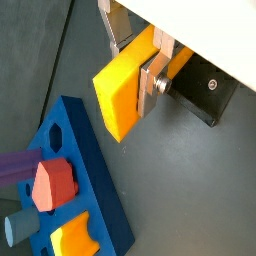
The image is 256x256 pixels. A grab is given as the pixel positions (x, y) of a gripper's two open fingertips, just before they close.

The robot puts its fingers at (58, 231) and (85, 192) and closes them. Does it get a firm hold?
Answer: No

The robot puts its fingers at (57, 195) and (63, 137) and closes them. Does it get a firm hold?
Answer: No

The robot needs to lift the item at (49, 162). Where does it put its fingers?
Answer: [[54, 149], [65, 211]]

